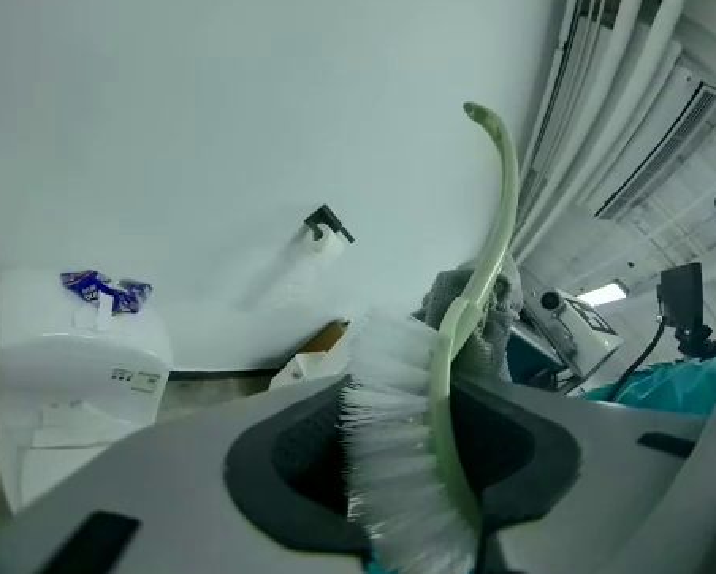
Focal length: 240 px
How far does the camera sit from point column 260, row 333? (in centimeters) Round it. The depth is 125 centimeters.
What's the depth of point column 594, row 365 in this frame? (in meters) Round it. That's 0.14 meters.
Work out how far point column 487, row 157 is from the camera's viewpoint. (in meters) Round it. Close to 1.21 meters.
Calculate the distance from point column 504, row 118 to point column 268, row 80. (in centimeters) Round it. Around 125 centimeters, point to point.
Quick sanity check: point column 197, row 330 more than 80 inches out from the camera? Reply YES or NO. NO.
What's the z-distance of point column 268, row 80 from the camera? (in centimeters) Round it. That's 41 centimeters.
